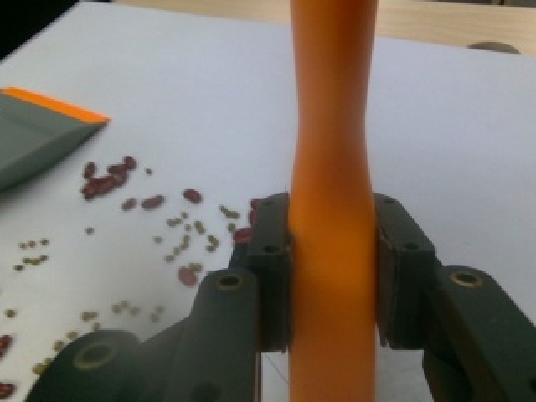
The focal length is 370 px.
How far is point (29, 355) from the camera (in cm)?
21.7
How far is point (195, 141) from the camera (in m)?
0.30
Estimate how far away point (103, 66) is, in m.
0.41
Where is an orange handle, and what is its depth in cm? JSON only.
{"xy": [330, 213], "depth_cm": 8.4}
